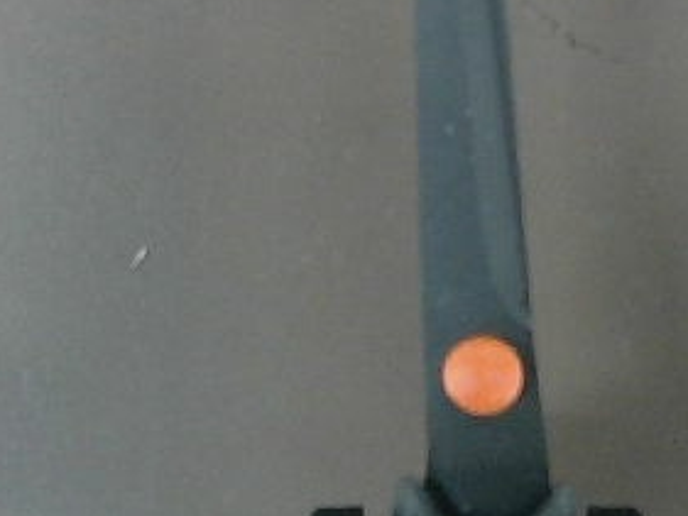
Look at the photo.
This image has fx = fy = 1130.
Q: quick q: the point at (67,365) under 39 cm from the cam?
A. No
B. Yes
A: B. Yes
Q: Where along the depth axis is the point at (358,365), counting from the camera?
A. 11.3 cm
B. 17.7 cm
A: B. 17.7 cm
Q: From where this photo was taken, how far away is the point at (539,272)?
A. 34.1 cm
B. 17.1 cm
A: B. 17.1 cm
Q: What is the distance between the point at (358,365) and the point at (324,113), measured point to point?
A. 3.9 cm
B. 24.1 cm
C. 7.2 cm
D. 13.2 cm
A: A. 3.9 cm
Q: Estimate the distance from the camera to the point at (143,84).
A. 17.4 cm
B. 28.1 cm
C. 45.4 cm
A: A. 17.4 cm
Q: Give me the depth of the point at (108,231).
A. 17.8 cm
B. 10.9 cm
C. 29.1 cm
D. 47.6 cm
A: A. 17.8 cm
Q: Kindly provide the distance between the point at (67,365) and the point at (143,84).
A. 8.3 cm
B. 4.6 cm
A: B. 4.6 cm
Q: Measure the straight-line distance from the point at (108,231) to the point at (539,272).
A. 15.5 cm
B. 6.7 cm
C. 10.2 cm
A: B. 6.7 cm
